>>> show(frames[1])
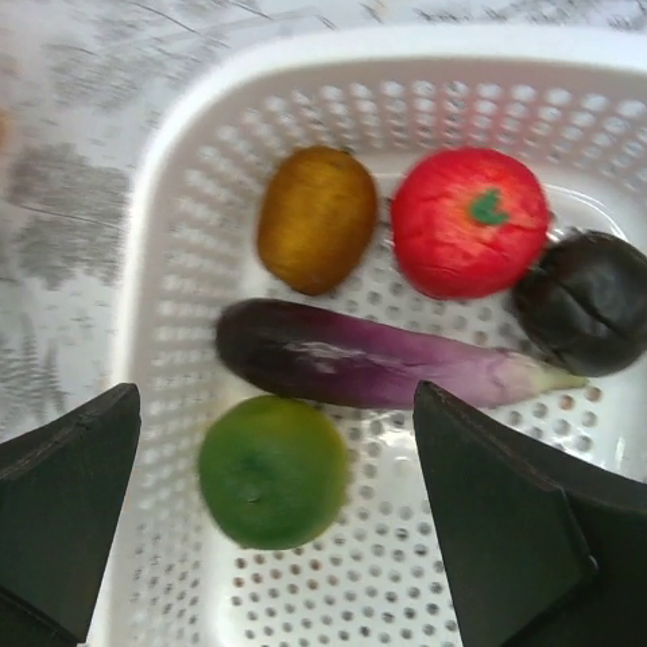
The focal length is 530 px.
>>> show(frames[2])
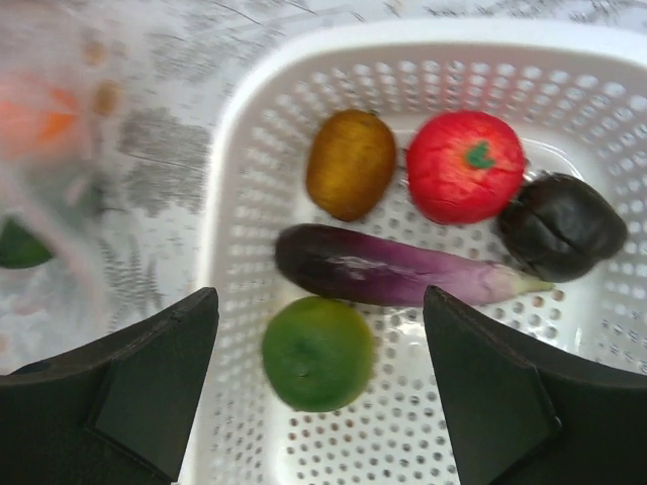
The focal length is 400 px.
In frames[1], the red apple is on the right.
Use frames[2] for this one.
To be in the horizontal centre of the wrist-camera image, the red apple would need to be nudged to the left.
